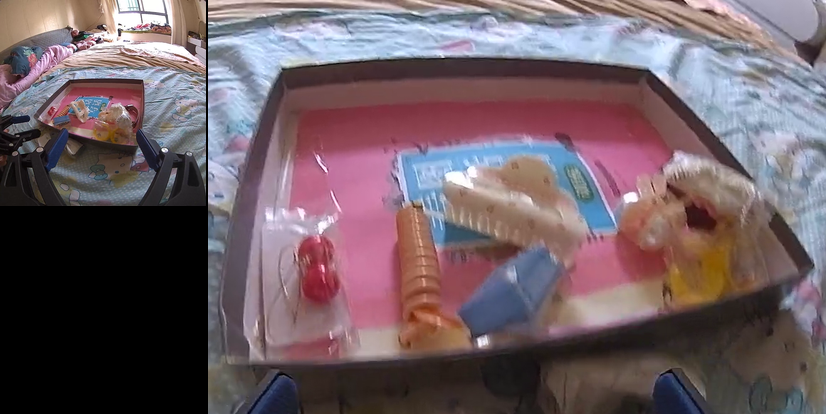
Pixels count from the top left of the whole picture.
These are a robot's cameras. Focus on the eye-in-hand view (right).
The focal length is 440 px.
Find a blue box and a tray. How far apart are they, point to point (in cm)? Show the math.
Blue box: at (513, 292), depth ≈ 16.2 cm
Tray: at (245, 199), depth ≈ 19.1 cm
Difference in the image plane ≈ 13.1 cm
Depth difference = 19.1 - 16.2 = 2.9 cm
Total distance = √(difference in the image plane² + depth difference²) = √(13.1² + 2.9²) = 13.4 cm
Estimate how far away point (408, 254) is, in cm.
20.0
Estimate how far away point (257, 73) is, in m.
0.327
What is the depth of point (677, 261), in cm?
21.3
